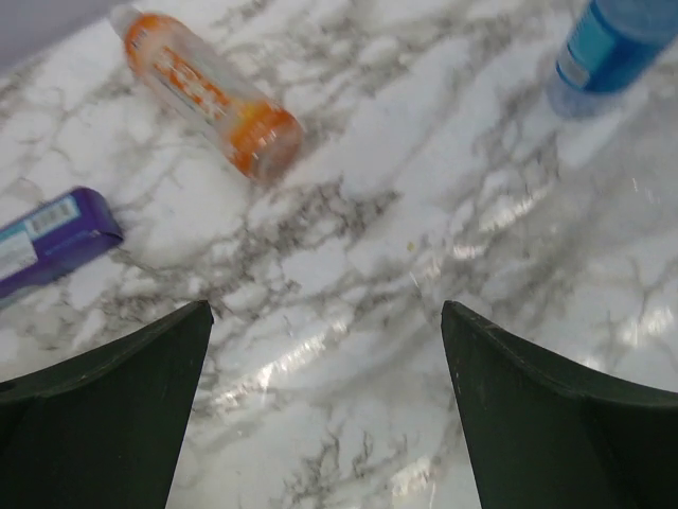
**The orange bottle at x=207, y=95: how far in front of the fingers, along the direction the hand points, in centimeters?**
23.7 cm.

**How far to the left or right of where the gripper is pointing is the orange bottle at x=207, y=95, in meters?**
0.103 m to the left.

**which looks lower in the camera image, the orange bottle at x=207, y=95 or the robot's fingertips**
The robot's fingertips.

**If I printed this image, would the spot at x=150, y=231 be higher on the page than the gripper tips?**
Yes.

